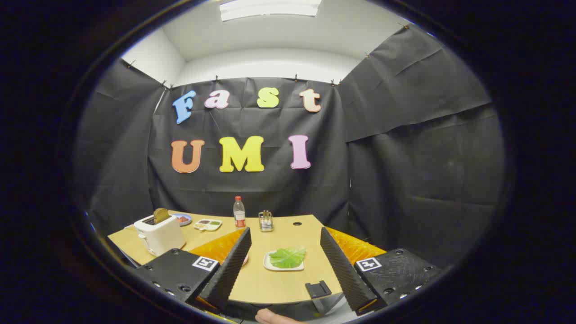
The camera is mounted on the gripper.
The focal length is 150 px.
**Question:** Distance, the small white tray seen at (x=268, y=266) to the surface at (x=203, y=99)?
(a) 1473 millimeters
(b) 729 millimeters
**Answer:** a

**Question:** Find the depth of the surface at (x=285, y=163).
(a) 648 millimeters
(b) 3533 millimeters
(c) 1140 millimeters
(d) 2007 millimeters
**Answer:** c

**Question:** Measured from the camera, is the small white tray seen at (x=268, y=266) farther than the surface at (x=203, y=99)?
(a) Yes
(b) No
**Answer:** b

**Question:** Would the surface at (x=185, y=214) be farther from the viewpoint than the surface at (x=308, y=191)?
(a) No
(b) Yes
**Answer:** a

